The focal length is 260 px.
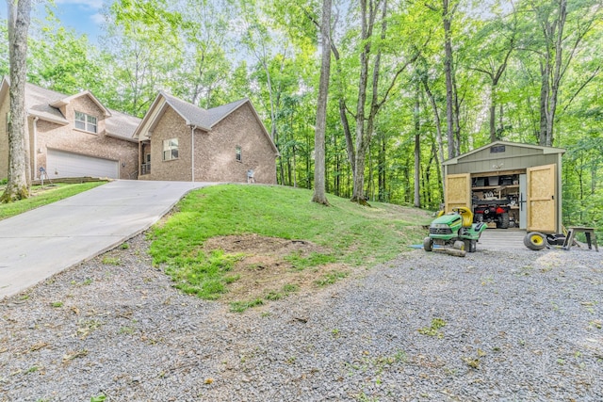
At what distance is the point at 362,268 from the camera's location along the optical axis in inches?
201

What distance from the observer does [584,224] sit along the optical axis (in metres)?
15.6

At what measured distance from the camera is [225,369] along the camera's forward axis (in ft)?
7.37

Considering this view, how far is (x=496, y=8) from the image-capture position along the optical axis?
12766 millimetres

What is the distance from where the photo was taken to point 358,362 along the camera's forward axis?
229 centimetres

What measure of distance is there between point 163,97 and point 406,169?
22325mm

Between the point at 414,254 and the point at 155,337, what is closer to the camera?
the point at 155,337

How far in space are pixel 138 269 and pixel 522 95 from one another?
65.8 feet

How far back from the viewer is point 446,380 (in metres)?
2.04

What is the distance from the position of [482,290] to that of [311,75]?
2070 centimetres

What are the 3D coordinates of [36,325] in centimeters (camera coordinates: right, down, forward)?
(-297, 139, 295)

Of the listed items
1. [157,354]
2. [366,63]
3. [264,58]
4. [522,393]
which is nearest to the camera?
[522,393]

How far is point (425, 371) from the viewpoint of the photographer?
7.09 ft

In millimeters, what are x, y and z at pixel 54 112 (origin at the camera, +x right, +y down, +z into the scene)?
(-15182, -5437, 16141)

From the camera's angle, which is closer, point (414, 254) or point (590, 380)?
point (590, 380)

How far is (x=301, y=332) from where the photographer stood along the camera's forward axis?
279 centimetres

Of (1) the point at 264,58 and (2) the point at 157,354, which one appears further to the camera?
(1) the point at 264,58

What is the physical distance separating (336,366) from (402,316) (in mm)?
1225

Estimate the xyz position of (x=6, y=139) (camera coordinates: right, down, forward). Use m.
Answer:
(-17.52, -3.63, 15.59)

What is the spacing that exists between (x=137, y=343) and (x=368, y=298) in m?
2.76

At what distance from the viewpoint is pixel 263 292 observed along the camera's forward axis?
12.9 ft

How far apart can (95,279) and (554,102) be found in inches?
687

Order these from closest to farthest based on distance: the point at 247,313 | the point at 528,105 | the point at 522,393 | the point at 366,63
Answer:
the point at 522,393 → the point at 247,313 → the point at 366,63 → the point at 528,105
